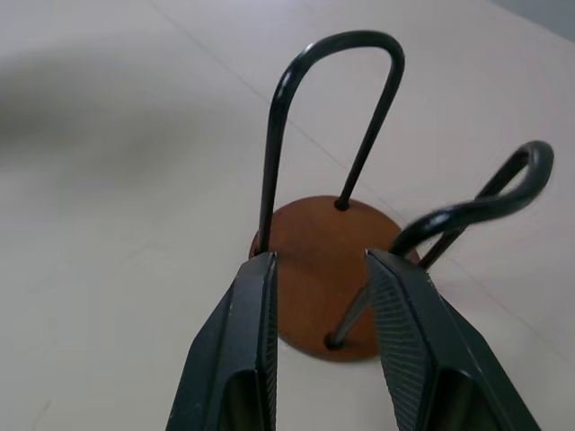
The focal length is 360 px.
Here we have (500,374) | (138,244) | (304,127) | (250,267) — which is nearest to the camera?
(500,374)

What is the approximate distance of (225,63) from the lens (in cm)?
30.6

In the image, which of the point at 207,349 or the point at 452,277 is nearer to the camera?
the point at 207,349

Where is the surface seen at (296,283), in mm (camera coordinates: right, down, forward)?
(7, 37, 196)

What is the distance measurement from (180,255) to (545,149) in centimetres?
16.9

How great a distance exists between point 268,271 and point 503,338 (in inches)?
7.12

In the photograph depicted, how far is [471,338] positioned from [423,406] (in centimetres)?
1.5

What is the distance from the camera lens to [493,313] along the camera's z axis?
0.204 metres

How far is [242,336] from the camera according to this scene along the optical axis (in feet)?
0.214

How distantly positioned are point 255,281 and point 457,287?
0.174m

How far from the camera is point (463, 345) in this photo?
0.208 feet

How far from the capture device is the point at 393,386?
79 mm

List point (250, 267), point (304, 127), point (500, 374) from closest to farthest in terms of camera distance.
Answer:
1. point (500, 374)
2. point (250, 267)
3. point (304, 127)

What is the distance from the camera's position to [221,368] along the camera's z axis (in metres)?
0.060

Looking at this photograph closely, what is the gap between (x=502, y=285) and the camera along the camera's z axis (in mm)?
215

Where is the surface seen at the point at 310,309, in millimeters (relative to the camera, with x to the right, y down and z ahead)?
(15, 50, 187)

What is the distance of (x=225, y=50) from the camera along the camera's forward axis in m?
0.317

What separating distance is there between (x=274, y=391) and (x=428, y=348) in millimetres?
31

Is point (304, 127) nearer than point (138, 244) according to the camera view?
No

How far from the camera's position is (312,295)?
19.2 centimetres

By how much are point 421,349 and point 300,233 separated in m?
0.152

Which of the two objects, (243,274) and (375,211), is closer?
(243,274)

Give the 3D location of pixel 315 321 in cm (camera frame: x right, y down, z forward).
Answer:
(1.7, 5.5, 18.3)
